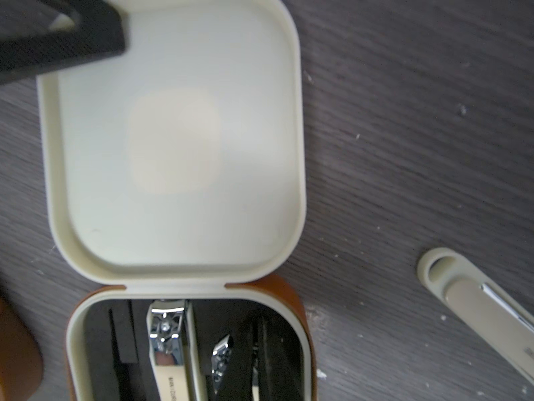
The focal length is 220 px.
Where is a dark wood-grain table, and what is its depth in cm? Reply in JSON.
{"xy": [437, 103], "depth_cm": 8.7}
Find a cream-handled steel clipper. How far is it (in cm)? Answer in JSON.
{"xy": [507, 330], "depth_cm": 8.9}
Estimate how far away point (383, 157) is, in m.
0.092
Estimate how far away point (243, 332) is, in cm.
8.4
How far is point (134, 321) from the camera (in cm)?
9.5
